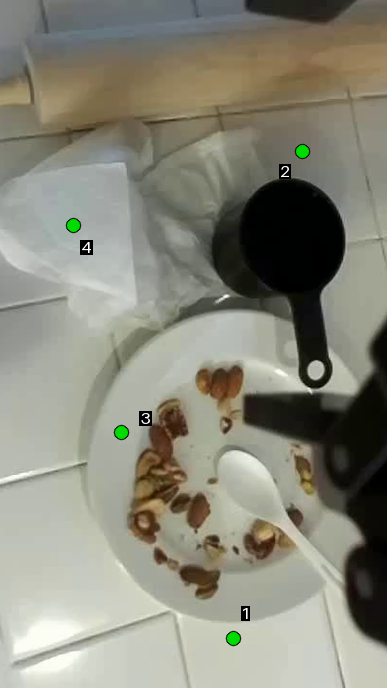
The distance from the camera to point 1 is 49.1 centimetres.
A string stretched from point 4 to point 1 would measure 30.1 centimetres.
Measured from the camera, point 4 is 41.9 centimetres away.
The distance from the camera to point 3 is 45.7 centimetres.
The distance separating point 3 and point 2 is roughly 25.2 centimetres.
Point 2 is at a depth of 53.1 centimetres.
